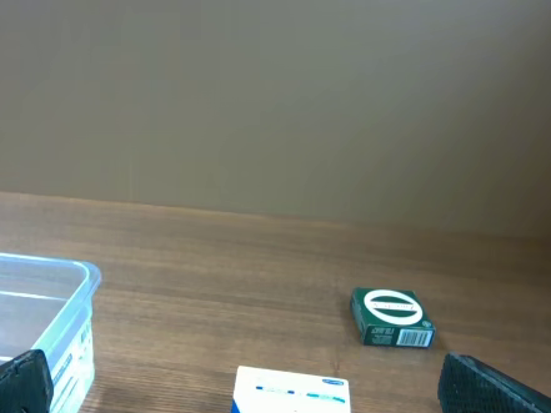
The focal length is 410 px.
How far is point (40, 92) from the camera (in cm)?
56.6
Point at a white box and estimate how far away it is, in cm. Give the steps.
Location: (291, 407)
Edges: (233, 408), (350, 408)
Size in the image = 350 - 233 = 117 px
Physical size ~ 7.7 cm
Distance from the camera = focal length * physical size / size in the image = 410 * 7.7 / 117 = 27.0 cm
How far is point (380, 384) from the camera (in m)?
0.34
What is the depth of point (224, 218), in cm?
60.2
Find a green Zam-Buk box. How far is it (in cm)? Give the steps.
Location: (394, 323)
Edges: (354, 316), (429, 319)
Size in the image = sqrt((429 - 354)**2 + (319 - 316)**2) = 75 px
Physical size ~ 7.0 cm
Distance from the camera = focal length * physical size / size in the image = 410 * 7.0 / 75 = 38.3 cm
